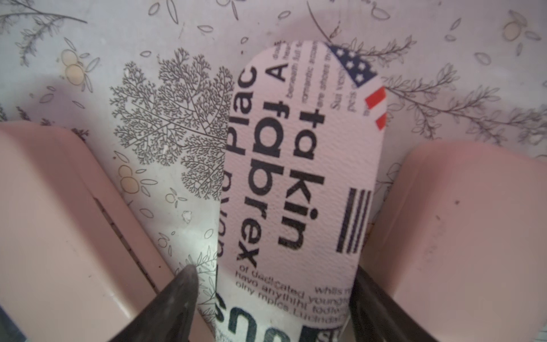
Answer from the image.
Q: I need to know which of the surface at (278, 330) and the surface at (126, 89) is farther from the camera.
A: the surface at (126, 89)
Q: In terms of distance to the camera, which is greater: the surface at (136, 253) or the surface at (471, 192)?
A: the surface at (136, 253)
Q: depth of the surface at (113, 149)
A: 103 millimeters
